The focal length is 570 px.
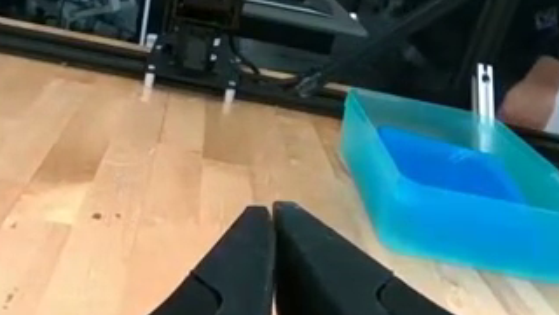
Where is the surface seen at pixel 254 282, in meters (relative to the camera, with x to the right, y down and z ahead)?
(-0.003, 0.016, 0.072)

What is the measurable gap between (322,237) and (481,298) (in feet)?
1.418

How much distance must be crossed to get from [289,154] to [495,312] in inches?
10.29

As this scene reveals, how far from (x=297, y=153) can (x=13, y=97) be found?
32.3 centimetres

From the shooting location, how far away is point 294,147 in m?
0.666

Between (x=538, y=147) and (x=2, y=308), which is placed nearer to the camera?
(x=2, y=308)

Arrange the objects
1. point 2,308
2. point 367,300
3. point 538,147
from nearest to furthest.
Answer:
point 367,300, point 2,308, point 538,147

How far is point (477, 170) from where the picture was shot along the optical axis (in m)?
0.685

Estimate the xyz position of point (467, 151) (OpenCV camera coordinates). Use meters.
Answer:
(0.217, -0.008, 0.701)

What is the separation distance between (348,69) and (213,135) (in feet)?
0.762

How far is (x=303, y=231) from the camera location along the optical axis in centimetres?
9.2

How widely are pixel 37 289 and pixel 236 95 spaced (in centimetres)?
46.2

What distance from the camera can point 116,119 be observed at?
605 millimetres

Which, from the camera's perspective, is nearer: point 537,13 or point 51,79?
point 51,79

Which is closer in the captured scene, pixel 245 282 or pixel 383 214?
pixel 245 282

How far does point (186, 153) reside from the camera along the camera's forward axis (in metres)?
0.573

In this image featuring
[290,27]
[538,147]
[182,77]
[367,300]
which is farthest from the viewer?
[290,27]

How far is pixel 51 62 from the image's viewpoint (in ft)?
2.348

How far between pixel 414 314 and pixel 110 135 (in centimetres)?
53.3

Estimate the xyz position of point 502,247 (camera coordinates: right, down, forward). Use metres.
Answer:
(0.189, 0.077, 0.520)

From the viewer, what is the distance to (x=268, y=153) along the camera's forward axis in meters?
0.629

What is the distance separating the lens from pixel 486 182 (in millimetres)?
668

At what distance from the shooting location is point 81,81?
68.4 centimetres
